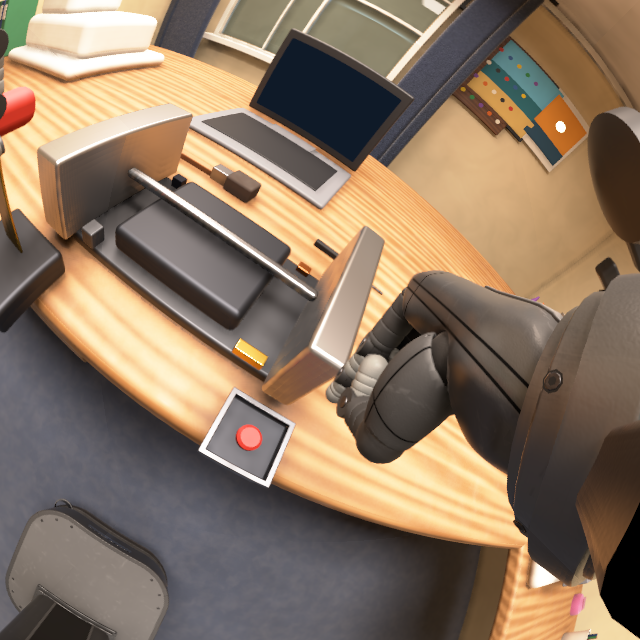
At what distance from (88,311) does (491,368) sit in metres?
0.371

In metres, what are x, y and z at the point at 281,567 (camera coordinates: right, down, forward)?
(-0.149, 0.955, 0.790)

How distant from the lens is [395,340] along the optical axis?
4.84 inches

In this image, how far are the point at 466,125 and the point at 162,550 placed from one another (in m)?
2.930

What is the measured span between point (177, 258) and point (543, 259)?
285.7 cm

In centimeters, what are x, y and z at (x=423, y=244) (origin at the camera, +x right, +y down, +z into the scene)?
(32.8, -23.9, 83.4)

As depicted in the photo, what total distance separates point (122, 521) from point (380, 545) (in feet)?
3.625

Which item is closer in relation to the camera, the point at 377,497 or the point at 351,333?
the point at 351,333

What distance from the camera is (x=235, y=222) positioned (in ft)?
1.201

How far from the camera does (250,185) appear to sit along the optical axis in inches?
18.58

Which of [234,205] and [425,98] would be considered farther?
[425,98]

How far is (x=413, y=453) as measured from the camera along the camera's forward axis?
1.311 ft

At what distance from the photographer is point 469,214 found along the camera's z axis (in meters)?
2.048

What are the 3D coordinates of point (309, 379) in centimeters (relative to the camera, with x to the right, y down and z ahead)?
(-1.0, 5.5, 25.6)

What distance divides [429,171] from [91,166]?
2.295m

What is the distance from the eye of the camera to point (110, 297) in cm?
27.9

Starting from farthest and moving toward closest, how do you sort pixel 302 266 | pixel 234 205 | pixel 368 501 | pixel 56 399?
1. pixel 56 399
2. pixel 234 205
3. pixel 302 266
4. pixel 368 501

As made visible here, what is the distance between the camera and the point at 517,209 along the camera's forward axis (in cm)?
183.7

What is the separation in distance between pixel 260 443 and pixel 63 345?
1.076 meters

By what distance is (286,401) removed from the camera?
11.96 inches

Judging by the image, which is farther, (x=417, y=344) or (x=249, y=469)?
(x=249, y=469)

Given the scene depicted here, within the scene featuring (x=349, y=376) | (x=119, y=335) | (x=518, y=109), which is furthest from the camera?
(x=518, y=109)

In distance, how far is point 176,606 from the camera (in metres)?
0.519
